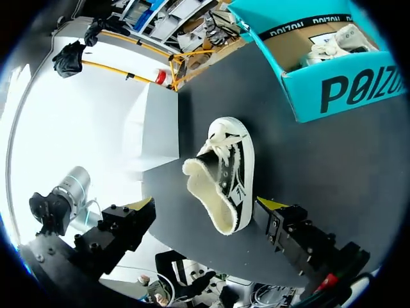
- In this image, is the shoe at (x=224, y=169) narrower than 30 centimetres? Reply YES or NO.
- YES.
